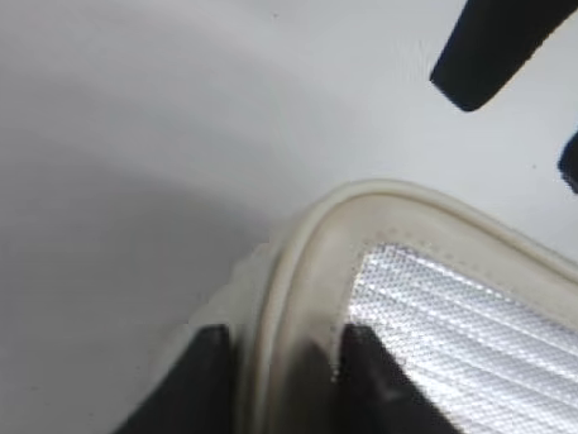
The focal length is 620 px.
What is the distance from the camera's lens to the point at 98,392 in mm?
233

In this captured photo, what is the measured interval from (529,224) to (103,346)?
21.6 cm

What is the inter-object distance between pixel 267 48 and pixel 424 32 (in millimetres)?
92

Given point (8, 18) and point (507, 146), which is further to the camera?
point (507, 146)

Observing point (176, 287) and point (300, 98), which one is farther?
point (300, 98)

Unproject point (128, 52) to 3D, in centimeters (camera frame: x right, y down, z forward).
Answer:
(-7.3, -7.4, 27.8)

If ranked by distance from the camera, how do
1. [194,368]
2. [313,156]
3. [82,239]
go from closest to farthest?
[194,368] → [82,239] → [313,156]

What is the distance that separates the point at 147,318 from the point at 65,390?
39 mm

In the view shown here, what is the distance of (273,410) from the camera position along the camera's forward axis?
4.28 inches

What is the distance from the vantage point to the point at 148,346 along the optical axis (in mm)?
244

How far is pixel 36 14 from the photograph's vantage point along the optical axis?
269 mm

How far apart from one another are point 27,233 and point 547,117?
27.4 centimetres

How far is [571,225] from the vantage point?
13.05 inches

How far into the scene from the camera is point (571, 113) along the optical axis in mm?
355

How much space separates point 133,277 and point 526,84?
0.789 feet

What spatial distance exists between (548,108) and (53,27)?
0.26 metres

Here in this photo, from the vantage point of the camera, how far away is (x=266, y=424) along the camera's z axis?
0.11 m

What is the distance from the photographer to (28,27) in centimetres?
26.7

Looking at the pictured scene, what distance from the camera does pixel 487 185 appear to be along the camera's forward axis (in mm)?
321

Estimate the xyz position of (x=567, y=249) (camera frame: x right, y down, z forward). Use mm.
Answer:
(142, 17, 326)

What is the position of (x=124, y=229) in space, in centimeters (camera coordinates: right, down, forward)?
(-6.8, 0.5, 25.4)

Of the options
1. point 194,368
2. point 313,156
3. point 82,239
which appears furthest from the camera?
point 313,156
